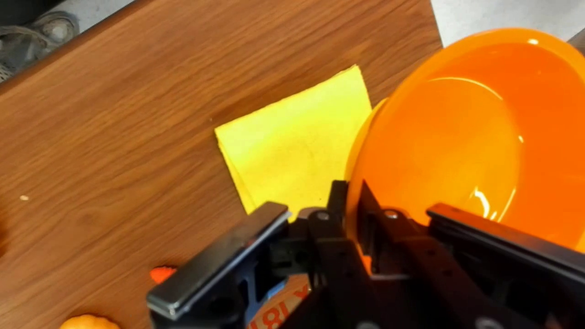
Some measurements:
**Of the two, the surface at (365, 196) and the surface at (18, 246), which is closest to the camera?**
surface at (365, 196)

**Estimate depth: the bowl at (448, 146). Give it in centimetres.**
19.7

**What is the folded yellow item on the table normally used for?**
Wiping and cleaning surfaces.

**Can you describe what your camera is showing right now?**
My gripper is holding an orange bowl by its rim above a brown wood-grain surface, with a folded yellow cloth lying nearby.

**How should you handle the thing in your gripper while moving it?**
Keep a firm but gentle grip on its rim and move it slowly so it doesn't tip or slip.

